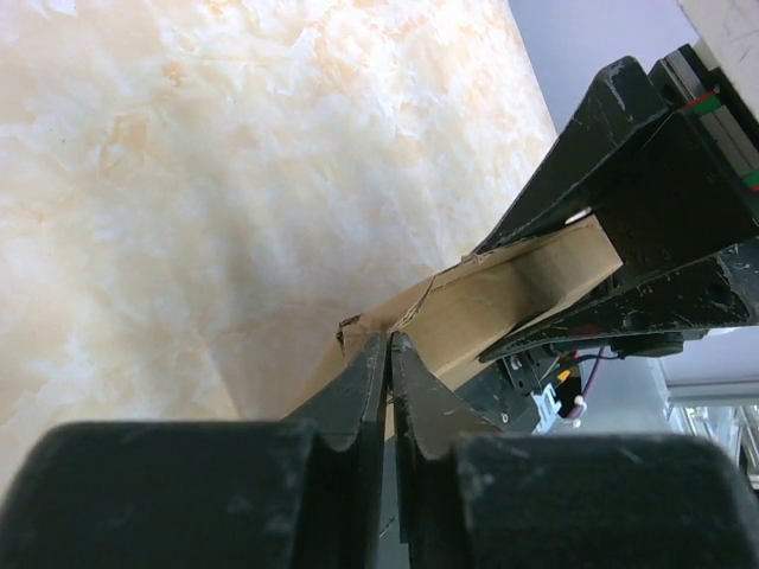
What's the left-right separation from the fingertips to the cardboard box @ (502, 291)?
My estimate is 4.8 centimeters to the right.
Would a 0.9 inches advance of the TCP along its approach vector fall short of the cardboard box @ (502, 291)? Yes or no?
yes
